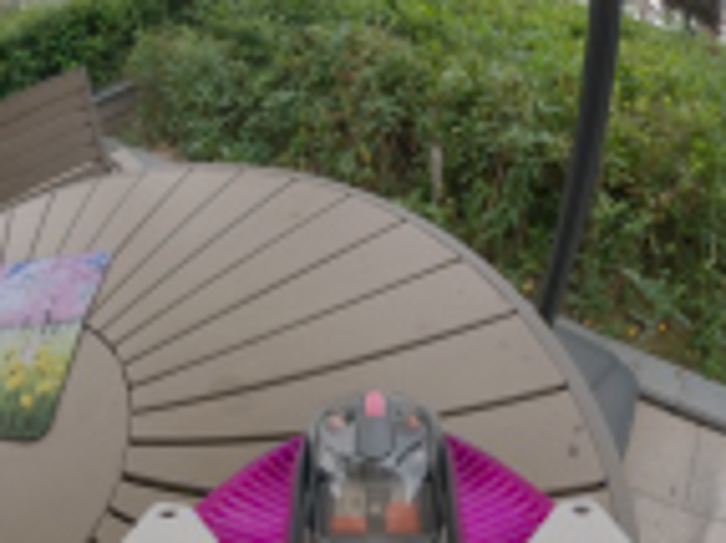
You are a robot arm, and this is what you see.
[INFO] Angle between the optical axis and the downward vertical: 52 deg
